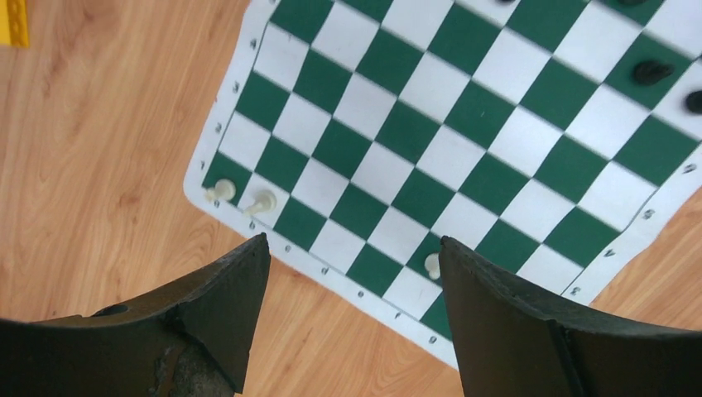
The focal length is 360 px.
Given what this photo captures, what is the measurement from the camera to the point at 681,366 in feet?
0.143

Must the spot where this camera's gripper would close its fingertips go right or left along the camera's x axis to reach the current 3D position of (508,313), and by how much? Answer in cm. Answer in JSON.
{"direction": "right", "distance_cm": 3.7}

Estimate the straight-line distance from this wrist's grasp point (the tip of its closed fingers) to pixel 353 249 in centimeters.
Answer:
15.2

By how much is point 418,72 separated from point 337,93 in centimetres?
6.2

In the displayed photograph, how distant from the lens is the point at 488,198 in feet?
0.875

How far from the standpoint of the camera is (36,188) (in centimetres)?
35.5

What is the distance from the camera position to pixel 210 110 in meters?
0.295

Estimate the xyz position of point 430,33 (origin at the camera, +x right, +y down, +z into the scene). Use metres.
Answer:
(0.051, -0.117, 0.247)

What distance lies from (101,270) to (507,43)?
0.424 m

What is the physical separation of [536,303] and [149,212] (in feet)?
1.134

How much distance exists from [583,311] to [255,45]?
273 mm

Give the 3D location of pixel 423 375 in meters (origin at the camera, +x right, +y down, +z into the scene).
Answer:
(0.059, 0.154, 0.318)

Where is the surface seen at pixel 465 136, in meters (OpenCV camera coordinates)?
(0.078, -0.047, 0.259)

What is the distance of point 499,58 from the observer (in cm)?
24.2

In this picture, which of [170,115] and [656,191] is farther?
[170,115]

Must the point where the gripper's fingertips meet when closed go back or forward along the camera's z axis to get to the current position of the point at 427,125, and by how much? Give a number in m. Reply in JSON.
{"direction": "forward", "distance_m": 0.113}

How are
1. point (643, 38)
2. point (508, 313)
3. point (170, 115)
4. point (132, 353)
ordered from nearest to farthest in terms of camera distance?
point (132, 353) → point (508, 313) → point (643, 38) → point (170, 115)

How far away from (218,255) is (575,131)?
0.308 m

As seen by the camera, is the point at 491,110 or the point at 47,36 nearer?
the point at 491,110

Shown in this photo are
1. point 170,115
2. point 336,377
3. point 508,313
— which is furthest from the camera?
point 336,377

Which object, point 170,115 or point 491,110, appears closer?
point 491,110

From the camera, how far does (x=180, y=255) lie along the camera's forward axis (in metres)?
0.340

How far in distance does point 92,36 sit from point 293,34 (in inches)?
7.18

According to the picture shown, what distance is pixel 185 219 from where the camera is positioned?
1.075 ft

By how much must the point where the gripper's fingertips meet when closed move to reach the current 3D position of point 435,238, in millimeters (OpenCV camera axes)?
(63, 11, 134)

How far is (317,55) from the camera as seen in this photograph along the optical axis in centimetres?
26.5

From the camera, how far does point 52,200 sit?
0.355 m
